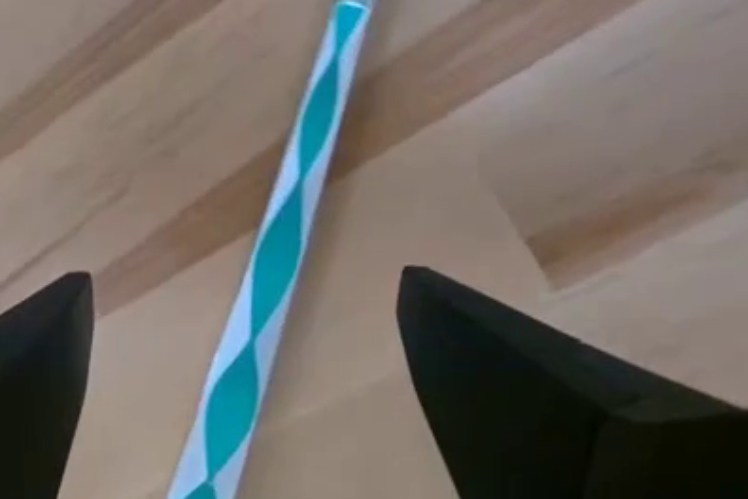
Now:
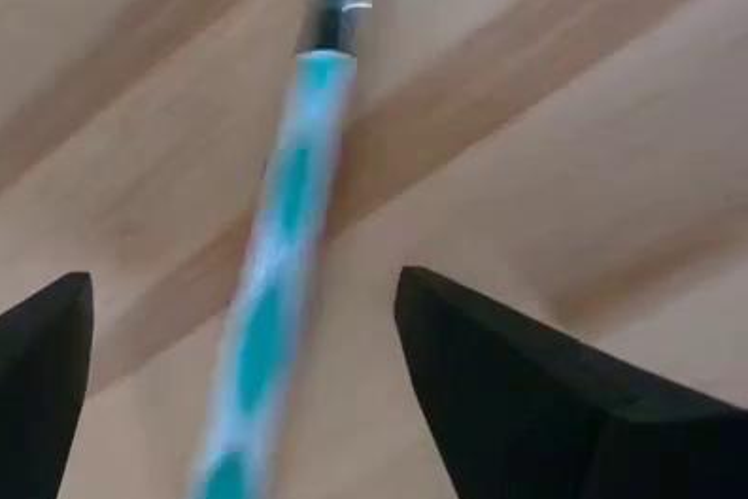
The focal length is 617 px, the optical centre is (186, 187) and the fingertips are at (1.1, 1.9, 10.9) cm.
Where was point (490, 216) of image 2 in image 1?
[487, 160]
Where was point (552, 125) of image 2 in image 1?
[549, 81]
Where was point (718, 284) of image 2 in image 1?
[692, 233]
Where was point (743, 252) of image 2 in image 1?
[715, 205]
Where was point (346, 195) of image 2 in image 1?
[364, 134]
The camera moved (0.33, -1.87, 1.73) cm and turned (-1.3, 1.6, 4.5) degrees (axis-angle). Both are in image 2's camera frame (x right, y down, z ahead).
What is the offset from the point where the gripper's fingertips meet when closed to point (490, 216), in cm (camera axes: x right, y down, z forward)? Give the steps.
Match in image 1: (487, 160)
Lens distortion: small
With the camera's turn undone = (487, 160) rotated by (1.3, -1.6, -4.5) degrees = (463, 124)
Shift in y = 124 - 216 = -92 px
Pixels from centre = 124 - 187 = -63 px
Depth = (focal length * move down - pixels from centre * move ahead) / shift = (617 * (-1.87) - (-63) * 1.73) / (-92) = (-1153.79 - (-108.99)) / (-92) = -1044.8 / (-92) = 11.4 cm
Right of the camera = (x - centre x) * depth / focal length = (490 - 186) * 11.4 / 617 = 5.6 cm
Down from the camera = (y - centre y) * depth / focal length = (216 - 187) * 11.4 / 617 = 0.5 cm
Offset = (right, down, depth) - fingertips = (5.6, 0.5, 11.4) - (1.1, 1.9, 10.9) = (4.5, -1.4, 0.5) cm
Would the fingertips close on that exact spot? maybe
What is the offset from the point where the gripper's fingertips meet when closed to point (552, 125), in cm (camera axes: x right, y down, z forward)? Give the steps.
Match in image 1: (549, 81)
Lens distortion: small
With the camera's turn undone = (549, 81) rotated by (1.3, -1.6, -4.5) degrees = (518, 41)
Shift in y = 41 - 125 = -84 px
Pixels from centre = 41 - 187 = -146 px
Depth = (focal length * move down - pixels from centre * move ahead) / shift = (617 * (-1.87) - (-146) * 1.73) / (-84) = (-1153.79 - (-252.58)) / (-84) = -901.21 / (-84) = 10.7 cm
Right of the camera = (x - centre x) * depth / focal length = (552 - 186) * 10.7 / 617 = 6.3 cm
Down from the camera = (y - centre y) * depth / focal length = (125 - 187) * 10.7 / 617 = -1.1 cm
Offset = (right, down, depth) - fingertips = (6.3, -1.1, 10.7) - (1.1, 1.9, 10.9) = (5.2, -3.0, -0.2) cm
Would the fingertips close on that exact spot? no
